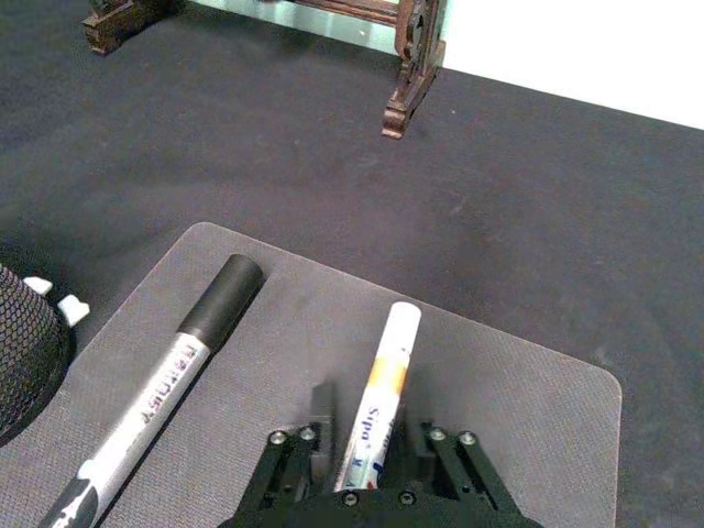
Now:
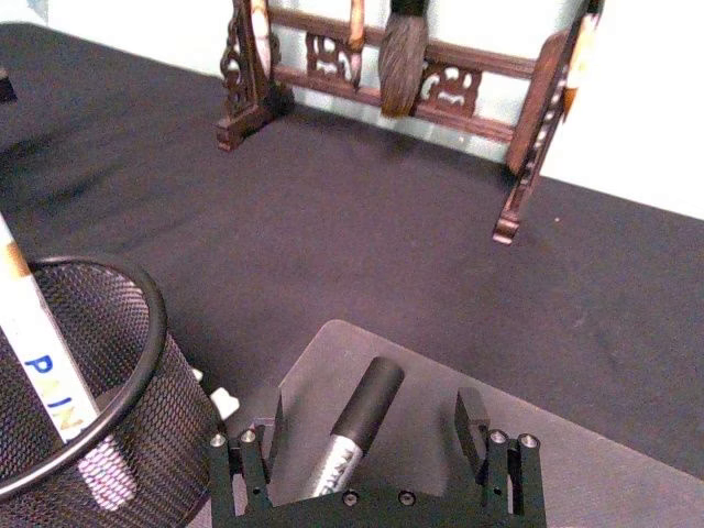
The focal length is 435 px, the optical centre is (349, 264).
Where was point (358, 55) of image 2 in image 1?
out of view
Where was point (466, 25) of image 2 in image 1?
out of view
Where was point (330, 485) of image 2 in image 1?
[168, 381]
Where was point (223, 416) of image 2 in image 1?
[71, 323]
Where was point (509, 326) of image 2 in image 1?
[386, 217]
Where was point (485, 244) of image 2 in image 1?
[373, 139]
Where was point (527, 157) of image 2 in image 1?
[407, 37]
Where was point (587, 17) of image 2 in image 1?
out of view
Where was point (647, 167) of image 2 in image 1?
[545, 50]
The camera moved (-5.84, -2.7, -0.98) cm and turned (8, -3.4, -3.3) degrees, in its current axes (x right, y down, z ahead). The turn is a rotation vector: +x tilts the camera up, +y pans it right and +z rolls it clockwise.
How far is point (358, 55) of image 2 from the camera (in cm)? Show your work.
In image 1: out of view, so can't triangulate
Depth by eye: about 31.1 cm
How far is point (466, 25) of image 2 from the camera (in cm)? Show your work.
In image 1: out of view, so can't triangulate
Depth by eye: about 32.2 cm
